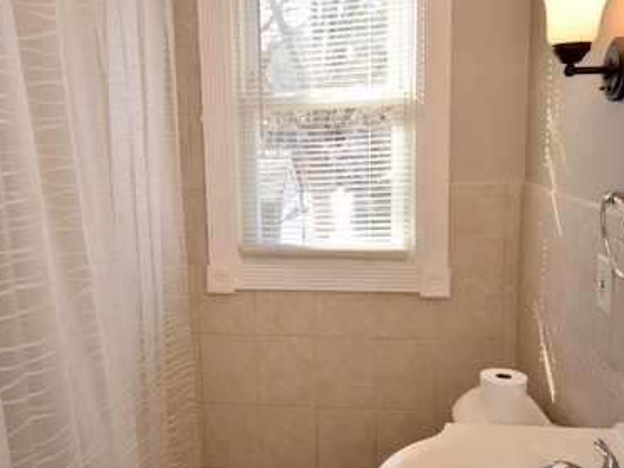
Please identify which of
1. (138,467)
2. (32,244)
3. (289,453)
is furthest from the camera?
(289,453)

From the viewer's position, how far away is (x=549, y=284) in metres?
1.89

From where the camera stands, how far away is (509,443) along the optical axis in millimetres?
1357

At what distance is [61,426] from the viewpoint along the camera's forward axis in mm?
1253

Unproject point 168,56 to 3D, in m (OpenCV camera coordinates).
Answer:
(-0.46, -0.57, 2.12)

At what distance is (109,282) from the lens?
1.57m

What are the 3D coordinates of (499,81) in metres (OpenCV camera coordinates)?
(0.58, -0.48, 2.17)

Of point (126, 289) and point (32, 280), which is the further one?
point (126, 289)

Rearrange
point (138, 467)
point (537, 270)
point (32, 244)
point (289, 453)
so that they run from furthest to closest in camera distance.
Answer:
point (289, 453)
point (537, 270)
point (138, 467)
point (32, 244)

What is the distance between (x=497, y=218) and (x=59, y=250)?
144 cm

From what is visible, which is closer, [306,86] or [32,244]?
[32,244]

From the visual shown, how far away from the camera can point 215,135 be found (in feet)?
7.31

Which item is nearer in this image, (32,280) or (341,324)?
(32,280)

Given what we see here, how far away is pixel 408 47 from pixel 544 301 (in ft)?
2.90

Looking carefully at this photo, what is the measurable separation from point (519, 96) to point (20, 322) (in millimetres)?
1657

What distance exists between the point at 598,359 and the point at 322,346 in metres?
1.01

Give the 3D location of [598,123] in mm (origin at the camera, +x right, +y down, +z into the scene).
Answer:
(620, -241, 1535)

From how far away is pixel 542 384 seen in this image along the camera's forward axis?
1960mm

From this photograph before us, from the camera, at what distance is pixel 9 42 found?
110cm

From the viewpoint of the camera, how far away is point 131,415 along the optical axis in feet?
5.38

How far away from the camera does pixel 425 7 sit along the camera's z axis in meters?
2.12

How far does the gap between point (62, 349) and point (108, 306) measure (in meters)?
0.30

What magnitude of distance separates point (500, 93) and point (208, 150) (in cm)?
95
